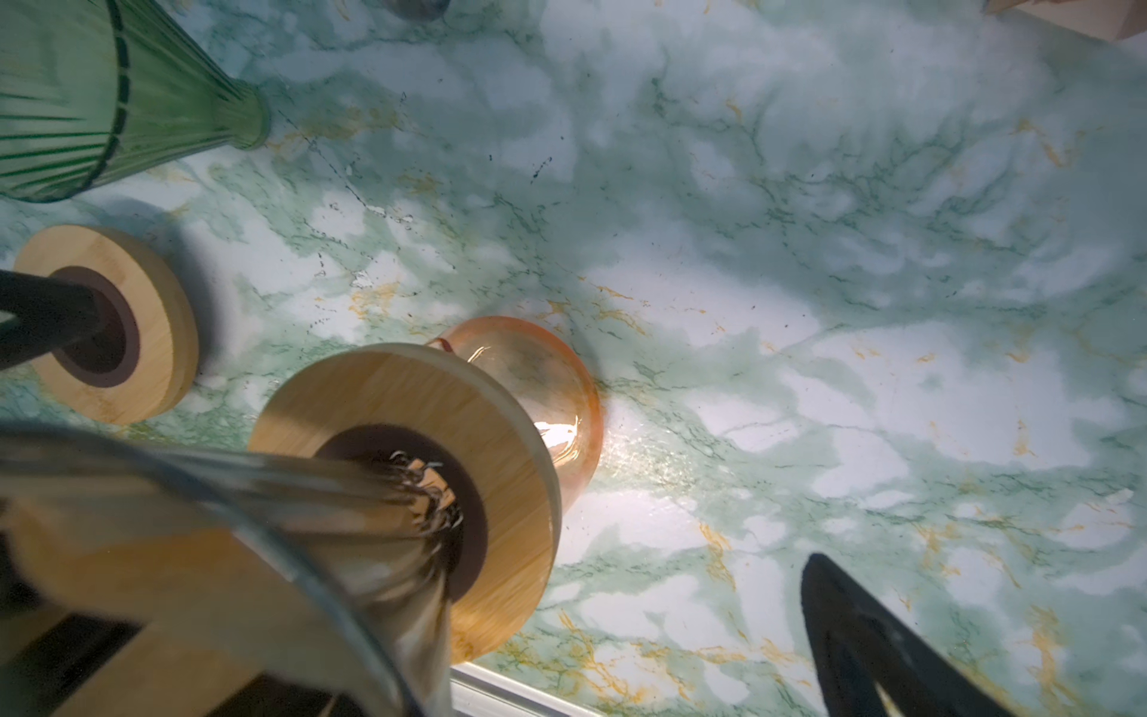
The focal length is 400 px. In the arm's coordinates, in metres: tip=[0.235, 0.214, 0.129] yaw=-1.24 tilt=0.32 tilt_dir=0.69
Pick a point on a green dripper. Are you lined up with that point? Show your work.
Green dripper: at (133, 106)
Going straight down, the gripper lands at: (628, 410)
Error right in the picture ~ -0.158 m
Error up in the picture ~ 0.118 m
Picture right, in the arm's axes = (cos(yaw), sin(yaw)) = (cos(-1.24), sin(-1.24)) = (0.325, -0.946)
Picture up, in the arm's axes = (-sin(yaw), cos(yaw)) = (0.946, 0.325)
Move = error right * picture right + error up * picture up = -0.158 * (0.325, -0.946) + 0.118 * (0.946, 0.325) = (0.060, 0.188) m
Target = tip + move = (0.235, 0.214) + (0.060, 0.188) = (0.295, 0.402) m
Length of the move = sqrt(0.060**2 + 0.188**2) = 0.197 m
Lined up (within 0.02 m)? 0.197 >= 0.02, so no
